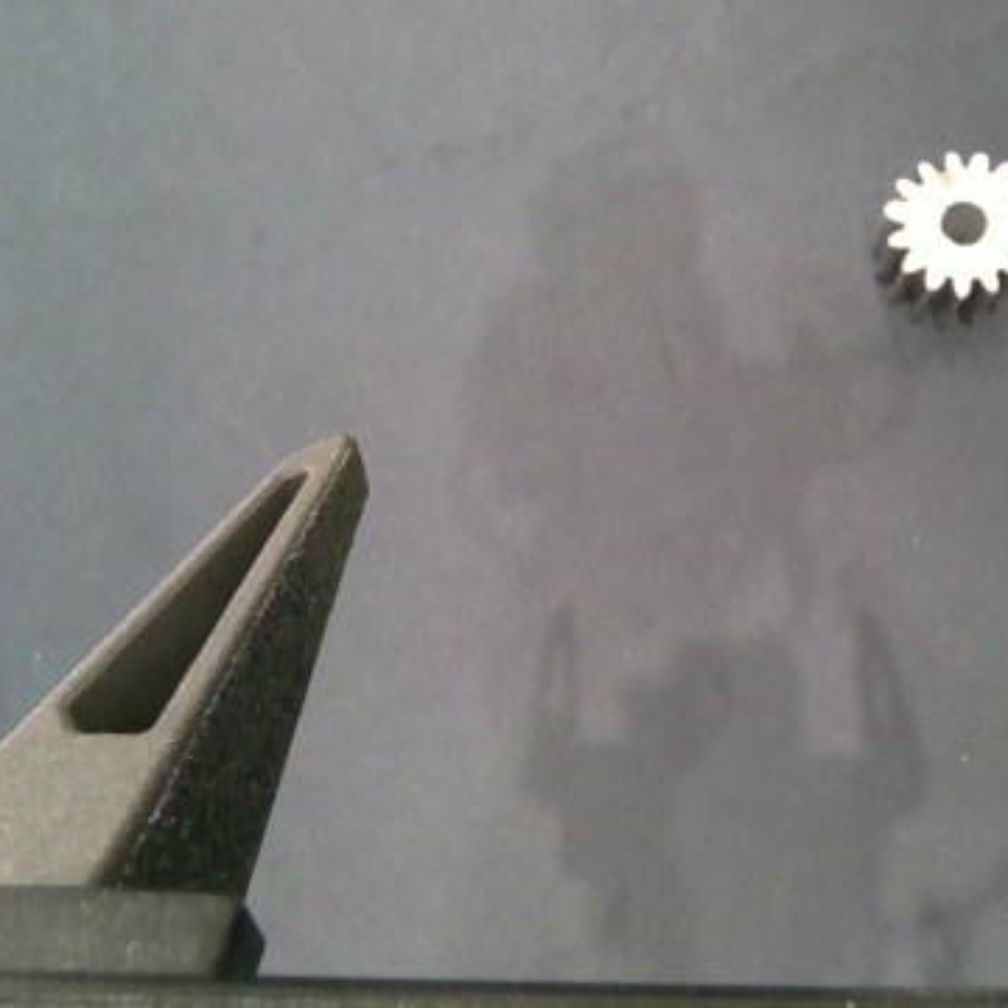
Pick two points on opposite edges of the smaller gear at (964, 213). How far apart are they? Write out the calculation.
Real size: about 5.2 cm
Edge pixels: (945, 309), (976, 156)
Size in the image = sqrt((976 - 945)^2 + (309 - 156)^2) = 156 px
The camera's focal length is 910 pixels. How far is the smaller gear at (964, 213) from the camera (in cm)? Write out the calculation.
Distance from the camera = focal length * real size / size in the image = 910 * 5.2 / 156 = 30.3 cm
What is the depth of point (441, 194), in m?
0.351
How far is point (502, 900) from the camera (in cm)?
31.6
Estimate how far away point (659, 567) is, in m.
0.327
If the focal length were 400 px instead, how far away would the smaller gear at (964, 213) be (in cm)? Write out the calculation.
Distance from the camera = focal length * real size / size in the image = 400 * 5.2 / 156 = 13.3 cm
